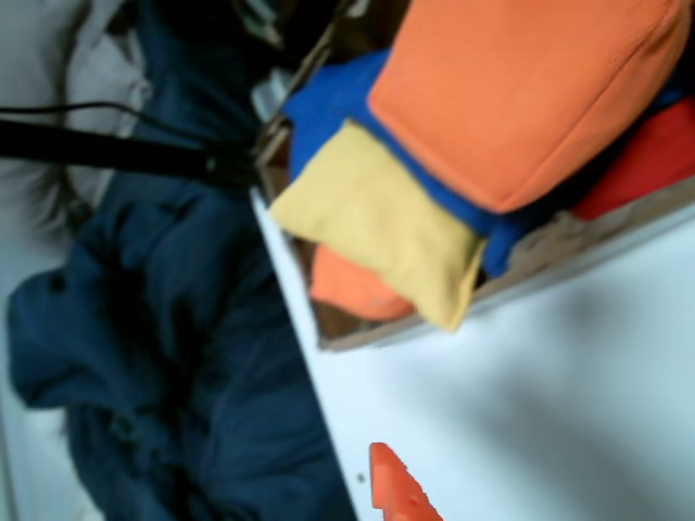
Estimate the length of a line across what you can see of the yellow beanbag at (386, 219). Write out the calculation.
Real size ≈ 7.9 cm
Opposite edges: (307, 167), (476, 279)
Size in pixels = √((476 - 307)² + (279 - 167)²) = 203 px
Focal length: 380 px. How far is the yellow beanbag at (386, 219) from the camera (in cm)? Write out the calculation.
Depth = focal length × real size / size in pixels = 380 × 7.9 / 203 = 14.8 cm
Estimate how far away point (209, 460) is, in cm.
42.3
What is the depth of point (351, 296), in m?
0.166
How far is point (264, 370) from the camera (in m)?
0.378
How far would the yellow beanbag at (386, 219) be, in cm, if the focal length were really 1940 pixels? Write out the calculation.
Depth = focal length × real size / size in pixels = 1940 × 7.9 / 203 = 75.5 cm
